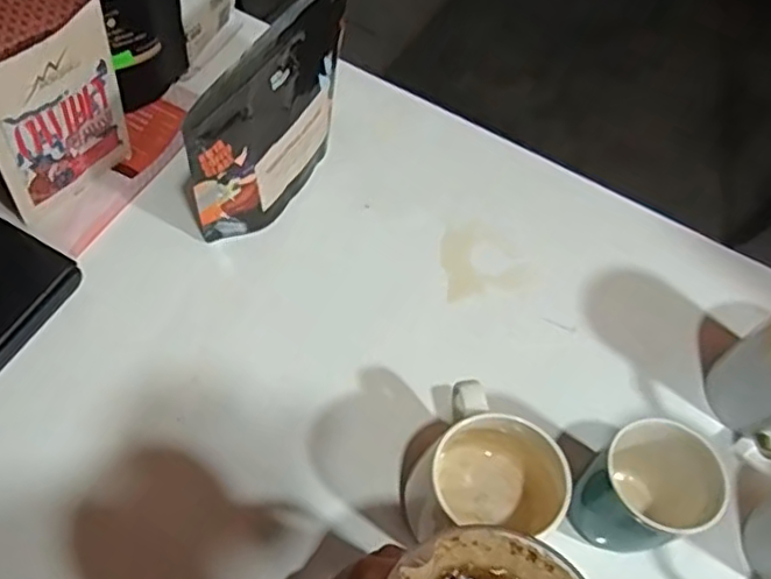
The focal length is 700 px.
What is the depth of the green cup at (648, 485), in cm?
43.3
